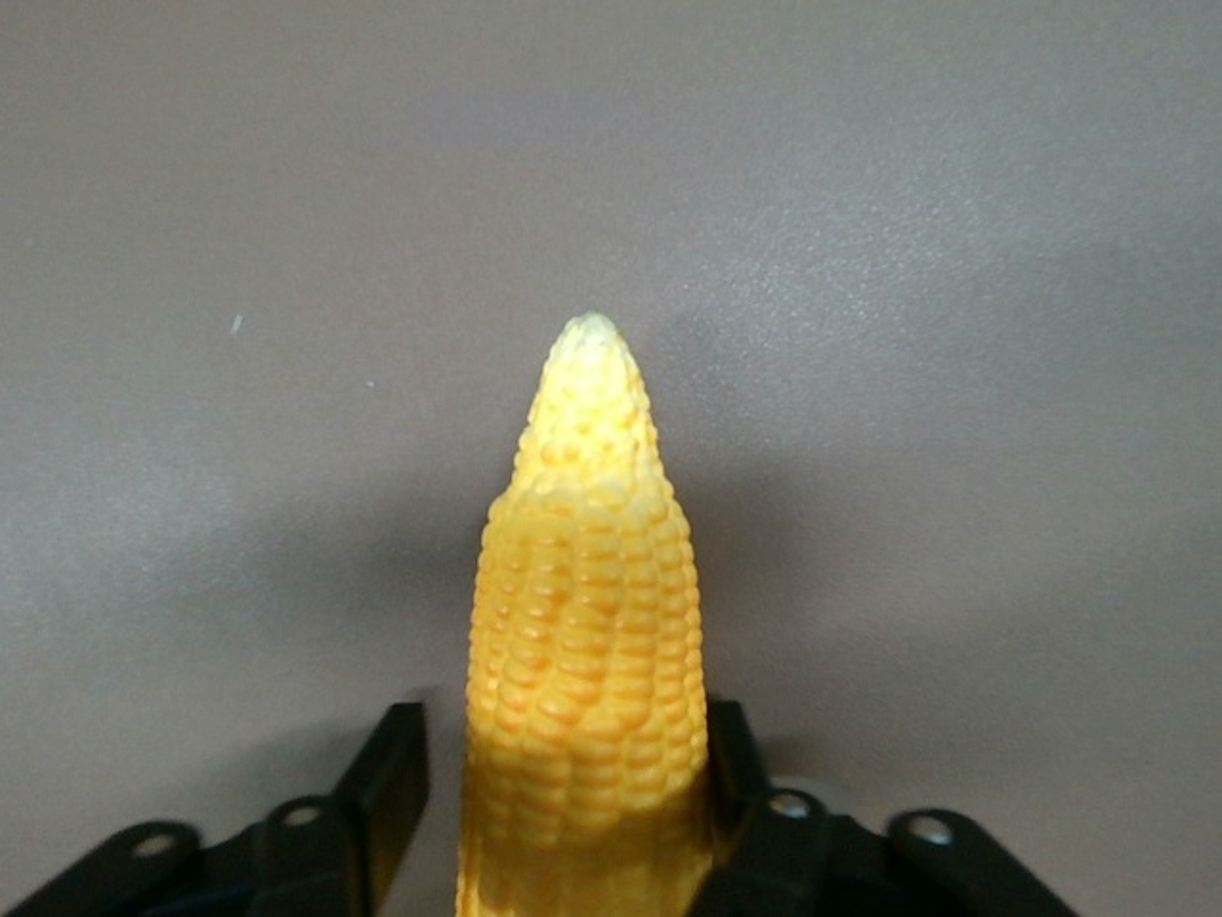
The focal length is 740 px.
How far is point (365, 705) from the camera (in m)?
0.16
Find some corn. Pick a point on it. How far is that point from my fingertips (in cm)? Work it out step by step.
Where the fingertips would meet: at (567, 730), depth ~ 16.4 cm
Corn: at (587, 740), depth ~ 12.3 cm
Forward = object depth - fingertip depth = 12.3 - 16.4 = -4.1 cm
Right of the fingertips ~ 0.6 cm
Down from the fingertips ~ -1.3 cm
Distance = sqrt(forward**2 + right**2 + down**2) = sqrt((-4.1)**2 + 0.6**2 + (-1.3)**2) = 4.3 cm
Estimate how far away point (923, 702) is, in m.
0.15
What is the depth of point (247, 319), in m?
0.16
